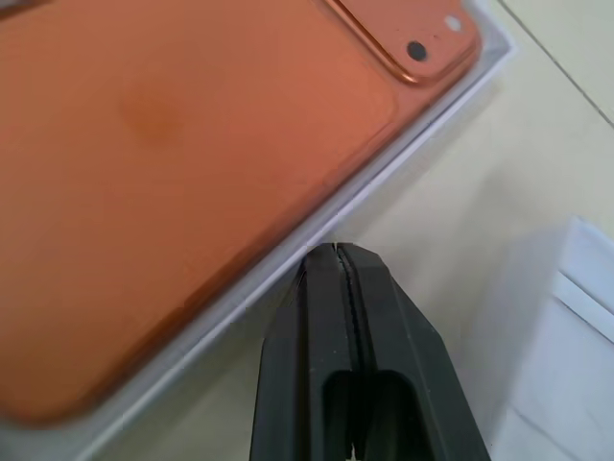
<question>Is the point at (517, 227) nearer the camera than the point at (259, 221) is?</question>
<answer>No.</answer>
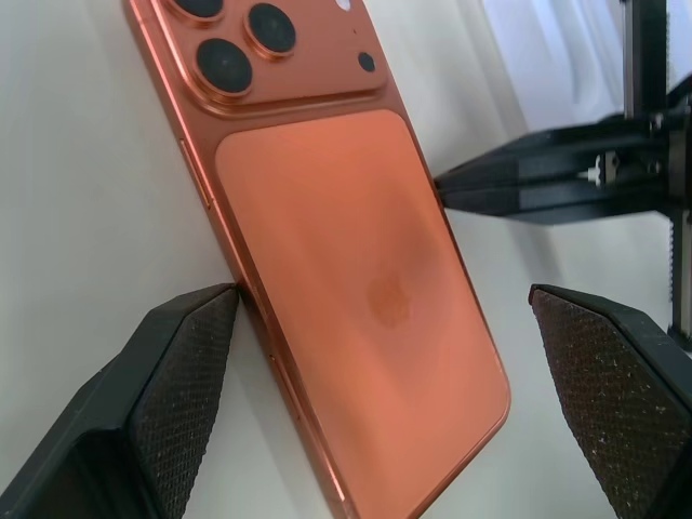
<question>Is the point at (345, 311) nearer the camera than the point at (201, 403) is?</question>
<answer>No.</answer>
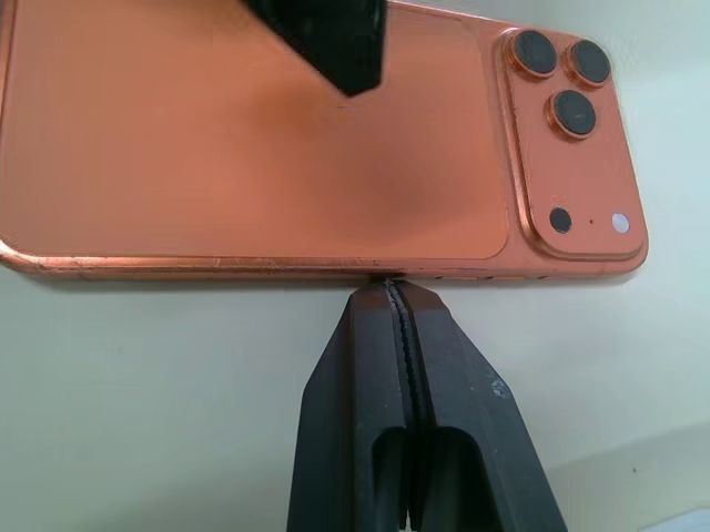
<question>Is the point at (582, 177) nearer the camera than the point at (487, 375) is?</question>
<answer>No.</answer>
